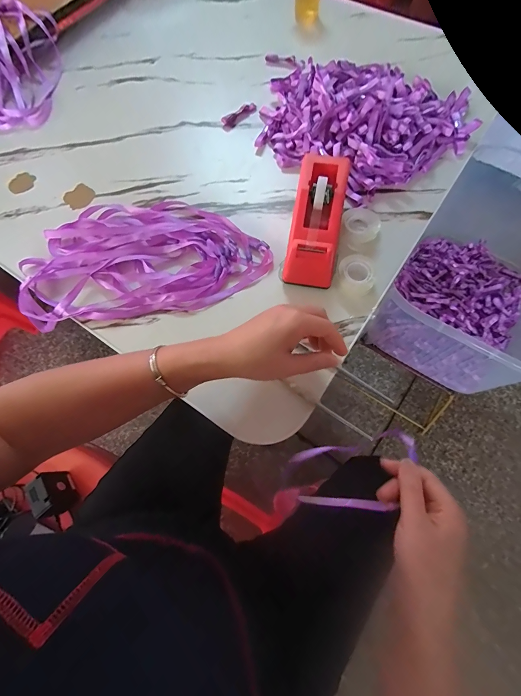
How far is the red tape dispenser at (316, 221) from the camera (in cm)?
37.7
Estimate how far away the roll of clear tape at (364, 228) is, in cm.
40.2
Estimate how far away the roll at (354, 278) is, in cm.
37.3
